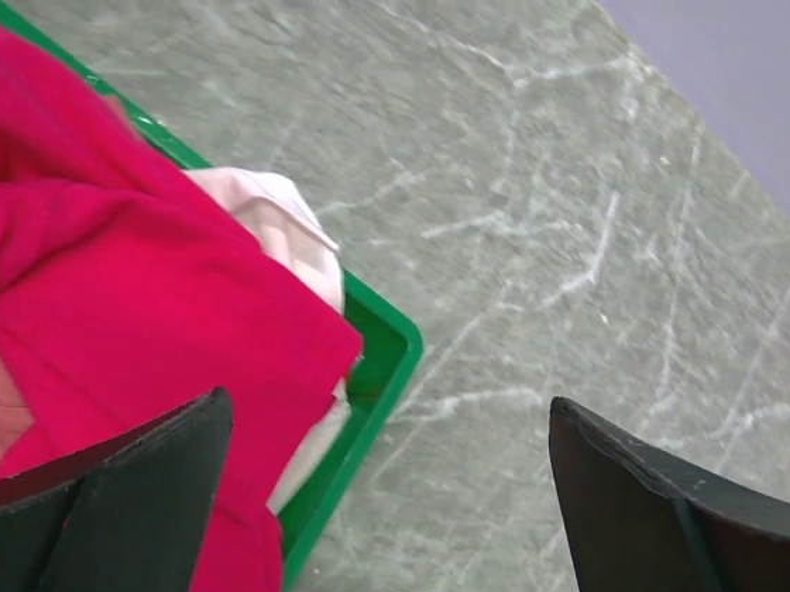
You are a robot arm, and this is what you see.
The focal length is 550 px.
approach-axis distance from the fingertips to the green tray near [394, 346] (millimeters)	136
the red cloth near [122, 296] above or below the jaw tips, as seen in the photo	above
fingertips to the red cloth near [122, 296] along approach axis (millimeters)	72
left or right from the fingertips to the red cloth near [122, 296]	left
